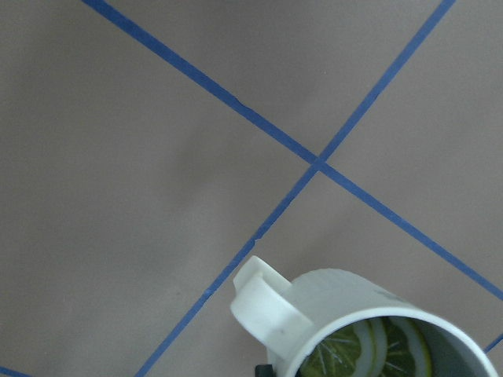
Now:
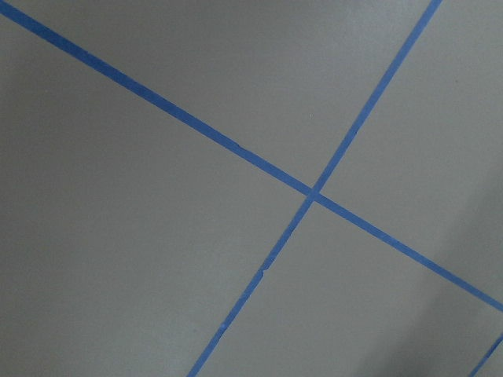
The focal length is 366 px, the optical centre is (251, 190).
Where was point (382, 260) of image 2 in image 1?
[386, 241]
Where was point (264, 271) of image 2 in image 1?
[256, 240]
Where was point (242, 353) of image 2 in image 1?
[226, 320]
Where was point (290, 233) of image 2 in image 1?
[288, 203]
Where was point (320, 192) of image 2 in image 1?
[326, 161]
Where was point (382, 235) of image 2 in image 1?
[390, 215]
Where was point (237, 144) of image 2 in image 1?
[237, 98]
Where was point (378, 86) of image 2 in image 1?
[409, 44]
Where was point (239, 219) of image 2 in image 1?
[233, 183]
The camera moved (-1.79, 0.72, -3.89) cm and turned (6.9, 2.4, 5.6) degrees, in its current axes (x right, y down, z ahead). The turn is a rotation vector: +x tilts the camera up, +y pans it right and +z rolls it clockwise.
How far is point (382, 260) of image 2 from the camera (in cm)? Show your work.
Match in image 1: (386, 241)
Lens distortion: small
Corrected for the turn = (386, 241) rotated by (-6.9, -2.4, -5.6) degrees = (378, 273)
Shift in y = 273 - 260 = 13 px
Pixels from centre = 273 - 190 = 83 px
Depth = (focal length * move down - pixels from centre * move ahead) / shift = (366 * 0.72 - 83 * (-3.89)) / 13 = (263.52 - (-322.87)) / 13 = 586.39 / 13 = 45.1 cm
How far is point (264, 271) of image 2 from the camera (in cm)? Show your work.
Match in image 1: (256, 240)
Lens distortion: small
Corrected for the turn = (256, 240) rotated by (-6.9, -2.4, -5.6) degrees = (248, 286)
Shift in x = 248 - 264 = -16 px
Pixels from centre = 248 - 251 = -3 px
Depth = (focal length * move right - pixels from centre * move ahead) / shift = (366 * (-1.79) - (-3) * (-3.89)) / (-16) = (-655.14 - 11.67) / (-16) = -666.81 / (-16) = 41.7 cm
